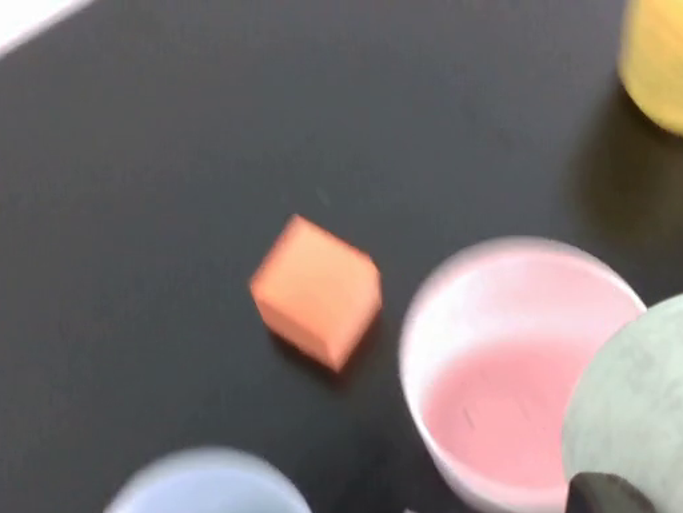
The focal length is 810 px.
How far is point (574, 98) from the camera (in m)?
0.386
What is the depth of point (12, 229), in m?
0.385
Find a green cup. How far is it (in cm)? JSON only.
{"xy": [682, 386], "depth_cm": 10.9}
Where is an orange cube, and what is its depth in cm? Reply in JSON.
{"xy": [315, 289], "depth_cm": 31.1}
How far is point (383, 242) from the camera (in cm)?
36.4
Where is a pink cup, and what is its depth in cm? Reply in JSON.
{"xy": [500, 386], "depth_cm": 32.3}
